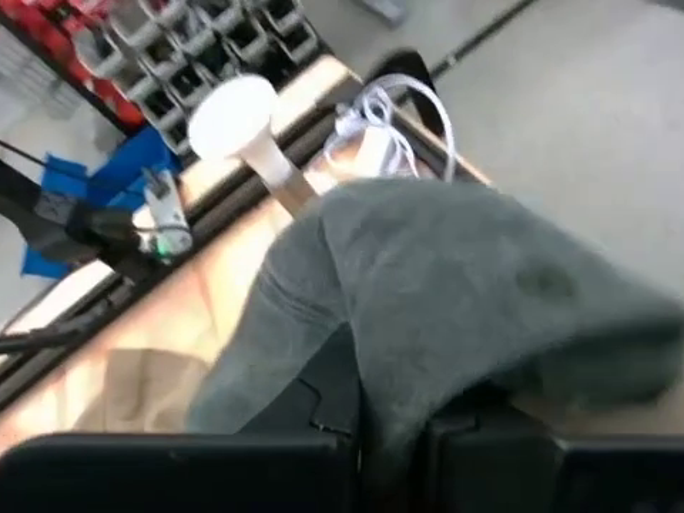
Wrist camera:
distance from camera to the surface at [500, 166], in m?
1.562
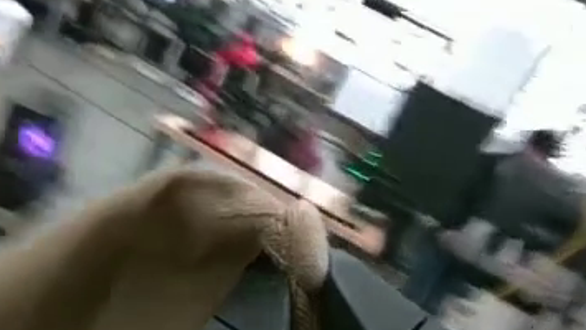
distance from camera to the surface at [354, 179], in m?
3.056
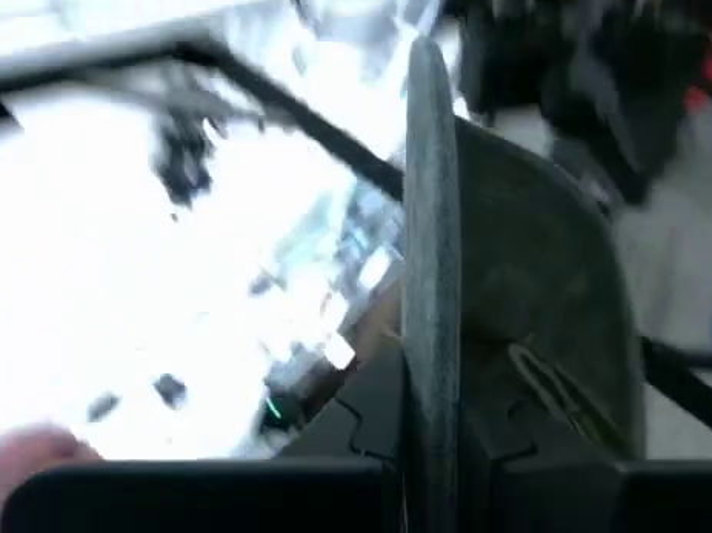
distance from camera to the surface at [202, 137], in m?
3.154
